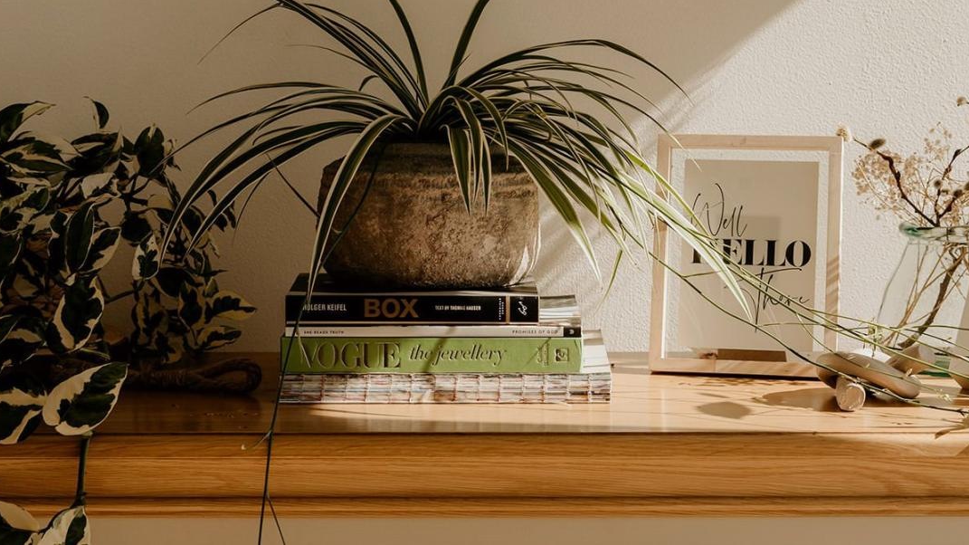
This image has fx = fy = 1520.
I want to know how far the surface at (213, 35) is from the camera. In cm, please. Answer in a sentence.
The surface at (213, 35) has a depth from the camera of 164.9 cm.

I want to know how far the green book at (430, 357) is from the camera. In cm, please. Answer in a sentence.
The green book at (430, 357) has a depth from the camera of 141.3 cm.

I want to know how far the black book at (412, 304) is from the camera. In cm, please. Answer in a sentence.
The black book at (412, 304) has a depth from the camera of 140.9 cm.

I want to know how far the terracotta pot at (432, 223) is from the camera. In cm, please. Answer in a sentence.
The terracotta pot at (432, 223) has a depth from the camera of 140.9 cm.

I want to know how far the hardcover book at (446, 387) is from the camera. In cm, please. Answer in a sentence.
The hardcover book at (446, 387) has a depth from the camera of 141.8 cm.

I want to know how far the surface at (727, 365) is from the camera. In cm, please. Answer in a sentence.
The surface at (727, 365) has a depth from the camera of 156.4 cm.

